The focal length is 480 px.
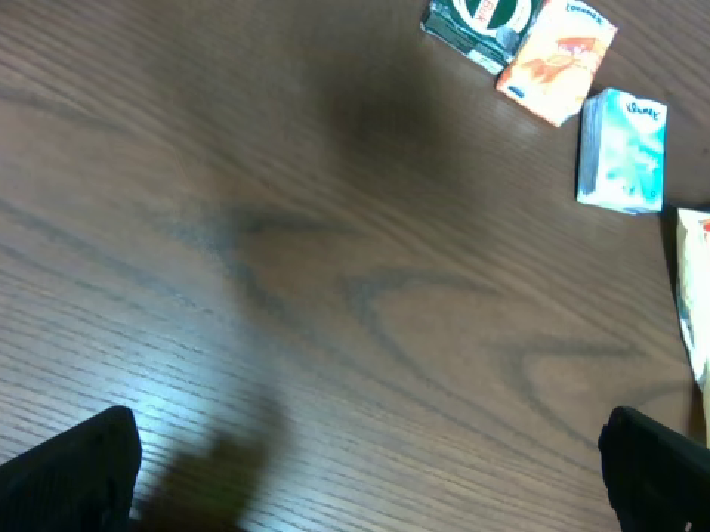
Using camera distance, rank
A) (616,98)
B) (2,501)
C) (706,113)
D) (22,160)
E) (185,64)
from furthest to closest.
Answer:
1. (706,113)
2. (616,98)
3. (185,64)
4. (22,160)
5. (2,501)

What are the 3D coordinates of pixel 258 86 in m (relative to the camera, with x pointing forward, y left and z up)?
(0.280, 0.056, 0.104)

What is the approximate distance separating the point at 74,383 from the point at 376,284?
169 mm

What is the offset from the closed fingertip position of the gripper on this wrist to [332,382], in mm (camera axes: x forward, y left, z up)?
(183, 14, -33)

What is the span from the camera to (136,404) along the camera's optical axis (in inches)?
9.98

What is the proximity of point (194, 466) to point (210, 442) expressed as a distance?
0.048 ft

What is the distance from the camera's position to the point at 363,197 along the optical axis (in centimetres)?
29.0

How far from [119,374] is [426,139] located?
8.77 inches

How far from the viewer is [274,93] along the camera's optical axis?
28.2 centimetres

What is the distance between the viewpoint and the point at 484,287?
30.6cm

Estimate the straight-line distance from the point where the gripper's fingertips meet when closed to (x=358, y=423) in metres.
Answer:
0.195

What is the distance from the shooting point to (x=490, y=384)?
0.991 feet

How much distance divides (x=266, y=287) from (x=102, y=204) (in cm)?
9.7

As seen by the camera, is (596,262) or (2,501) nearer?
(2,501)

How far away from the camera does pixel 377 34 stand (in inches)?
11.79

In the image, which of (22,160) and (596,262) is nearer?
(22,160)

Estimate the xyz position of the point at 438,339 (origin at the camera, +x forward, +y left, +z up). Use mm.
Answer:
(296, -52, -45)

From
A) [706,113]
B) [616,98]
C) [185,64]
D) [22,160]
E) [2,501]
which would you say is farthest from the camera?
[706,113]

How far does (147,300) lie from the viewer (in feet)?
0.847

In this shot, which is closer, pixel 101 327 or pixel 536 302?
pixel 101 327

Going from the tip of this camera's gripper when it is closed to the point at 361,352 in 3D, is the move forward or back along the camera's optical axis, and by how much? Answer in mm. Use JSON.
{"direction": "forward", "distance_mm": 189}

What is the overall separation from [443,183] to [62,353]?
9.21 inches

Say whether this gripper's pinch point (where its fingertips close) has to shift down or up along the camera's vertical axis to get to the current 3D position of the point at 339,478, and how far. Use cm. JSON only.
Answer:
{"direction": "down", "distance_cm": 8.8}

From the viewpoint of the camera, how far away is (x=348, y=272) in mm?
285

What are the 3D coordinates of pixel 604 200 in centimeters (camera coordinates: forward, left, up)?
(31.1, -16.4, 4.3)

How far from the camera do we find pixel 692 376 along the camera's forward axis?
34.0 centimetres

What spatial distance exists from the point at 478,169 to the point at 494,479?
19.8 centimetres
